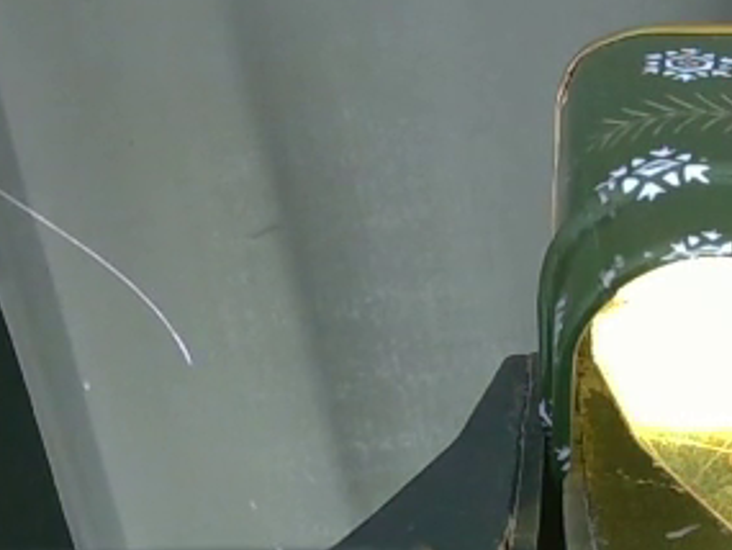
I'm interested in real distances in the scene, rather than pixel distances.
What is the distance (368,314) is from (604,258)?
150 mm

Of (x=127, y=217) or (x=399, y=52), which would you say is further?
(x=127, y=217)

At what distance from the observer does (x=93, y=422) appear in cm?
26.7

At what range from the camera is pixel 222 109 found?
9.22 inches

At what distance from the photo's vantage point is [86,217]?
0.249m

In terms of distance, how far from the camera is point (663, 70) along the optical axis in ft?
0.384

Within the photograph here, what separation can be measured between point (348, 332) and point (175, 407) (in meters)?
0.049

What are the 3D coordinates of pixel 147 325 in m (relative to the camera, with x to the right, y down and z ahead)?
(-0.051, 0.012, 0.255)

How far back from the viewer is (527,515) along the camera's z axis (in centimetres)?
8.8

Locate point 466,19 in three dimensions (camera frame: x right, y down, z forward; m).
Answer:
(0.022, -0.056, 0.216)

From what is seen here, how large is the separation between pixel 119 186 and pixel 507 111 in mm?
92

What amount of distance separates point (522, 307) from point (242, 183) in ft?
0.232

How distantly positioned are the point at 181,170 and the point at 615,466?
16.5 centimetres

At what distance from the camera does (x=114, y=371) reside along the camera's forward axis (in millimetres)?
261

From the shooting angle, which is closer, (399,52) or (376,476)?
(399,52)

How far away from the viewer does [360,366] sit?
248 millimetres

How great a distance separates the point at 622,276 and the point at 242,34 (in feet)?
0.501

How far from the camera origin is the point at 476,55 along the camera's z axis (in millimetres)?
218

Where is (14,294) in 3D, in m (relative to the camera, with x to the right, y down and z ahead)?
(-0.083, 0.004, 0.260)

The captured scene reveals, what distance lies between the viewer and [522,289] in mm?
233
